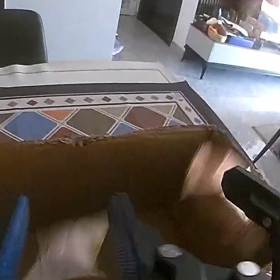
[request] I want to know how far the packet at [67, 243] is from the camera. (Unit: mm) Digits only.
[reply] 274
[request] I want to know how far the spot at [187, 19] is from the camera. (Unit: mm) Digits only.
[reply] 2510
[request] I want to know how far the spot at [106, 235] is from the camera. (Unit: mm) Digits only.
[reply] 292
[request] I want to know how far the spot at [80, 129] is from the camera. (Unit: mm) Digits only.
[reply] 440
